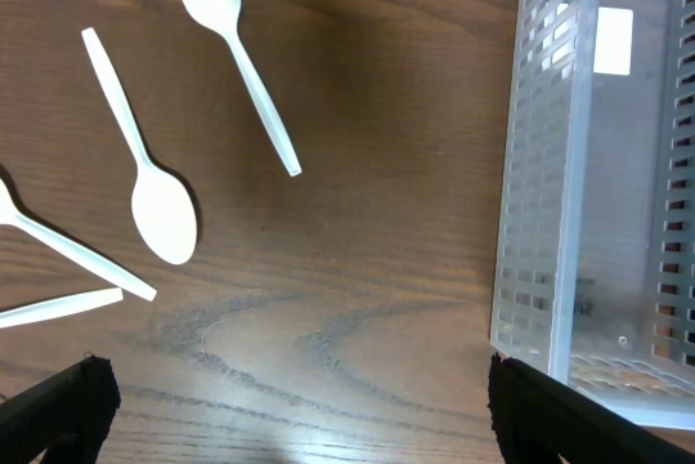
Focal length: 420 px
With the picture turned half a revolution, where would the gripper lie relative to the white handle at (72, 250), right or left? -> Left
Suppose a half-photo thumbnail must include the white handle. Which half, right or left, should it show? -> Left
